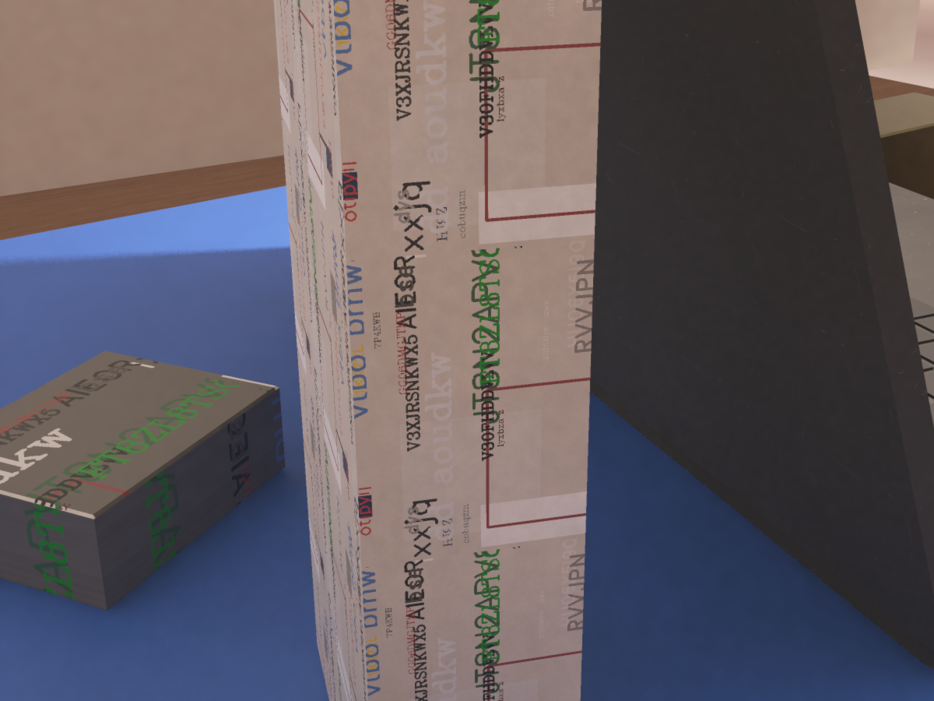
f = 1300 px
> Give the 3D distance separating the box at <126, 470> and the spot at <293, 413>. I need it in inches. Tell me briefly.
It comes to 4.0 inches.
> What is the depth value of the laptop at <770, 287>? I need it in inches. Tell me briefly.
Roughly 11.4 inches.
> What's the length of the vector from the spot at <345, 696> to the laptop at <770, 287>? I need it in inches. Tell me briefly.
About 5.0 inches apart.
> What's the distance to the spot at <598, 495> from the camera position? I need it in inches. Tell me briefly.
Roughly 15.4 inches.
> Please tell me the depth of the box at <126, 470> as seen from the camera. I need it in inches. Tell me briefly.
Close to 13.7 inches.
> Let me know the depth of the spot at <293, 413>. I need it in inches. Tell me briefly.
It's about 17.5 inches away.
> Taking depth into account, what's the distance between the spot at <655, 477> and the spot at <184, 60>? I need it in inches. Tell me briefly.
The distance is about 152.1 inches.
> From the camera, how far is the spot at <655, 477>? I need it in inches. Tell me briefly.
It's 15.8 inches away.
